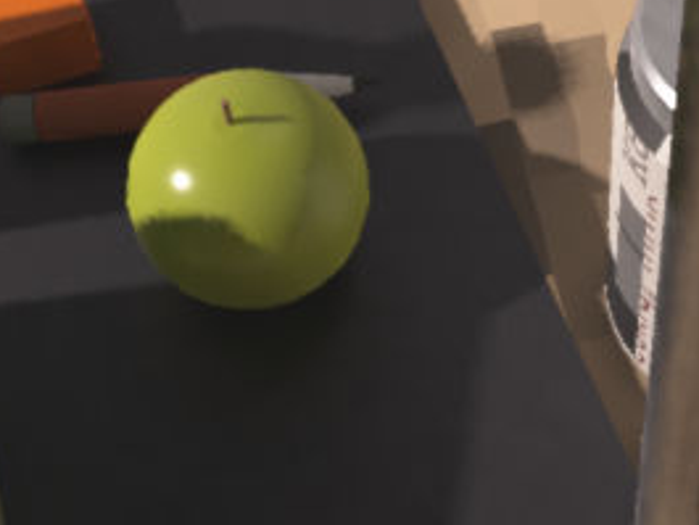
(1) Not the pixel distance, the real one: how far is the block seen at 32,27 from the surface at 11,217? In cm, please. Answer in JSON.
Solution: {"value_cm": 6.9}
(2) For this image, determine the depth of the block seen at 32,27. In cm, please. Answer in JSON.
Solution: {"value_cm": 56.4}
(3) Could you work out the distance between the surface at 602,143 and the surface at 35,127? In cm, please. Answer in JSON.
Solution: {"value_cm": 19.5}
